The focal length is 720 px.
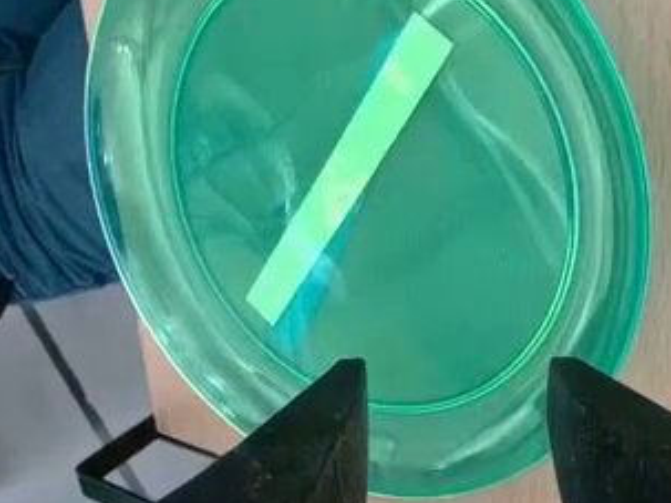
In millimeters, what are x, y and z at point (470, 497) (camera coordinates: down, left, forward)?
(74, -41, 212)

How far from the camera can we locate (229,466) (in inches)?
2.79

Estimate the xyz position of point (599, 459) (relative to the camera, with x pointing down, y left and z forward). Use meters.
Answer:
(0.025, -0.031, 0.083)

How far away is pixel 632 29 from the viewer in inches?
5.37

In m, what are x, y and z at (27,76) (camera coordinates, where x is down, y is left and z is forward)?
(-0.154, 0.270, 0.659)

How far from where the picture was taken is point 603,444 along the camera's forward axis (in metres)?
0.082

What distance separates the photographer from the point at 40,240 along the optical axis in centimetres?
67.0

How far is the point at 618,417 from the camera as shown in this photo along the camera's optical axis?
0.080 metres

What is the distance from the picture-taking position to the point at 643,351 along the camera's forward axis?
15.6 cm

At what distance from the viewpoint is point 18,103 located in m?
0.659

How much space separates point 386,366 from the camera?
184 millimetres

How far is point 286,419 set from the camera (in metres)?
0.082
